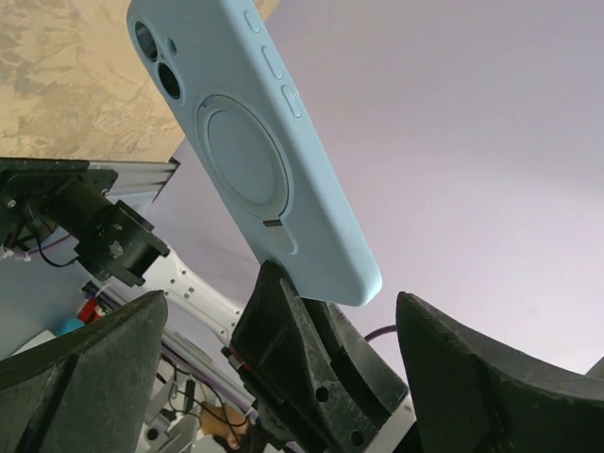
- distance from camera to the light-blue phone case located at (260, 151): 157 millimetres
- distance from camera to the surface at (447, 129): 729 millimetres
- range to the surface at (54, 308): 750 millimetres
- the surface at (597, 242) depth value: 723 millimetres
- the surface at (176, 325)/the surface at (183, 288) farther from lens: the surface at (176, 325)
- the surface at (35, 303) camera distance: 667 millimetres
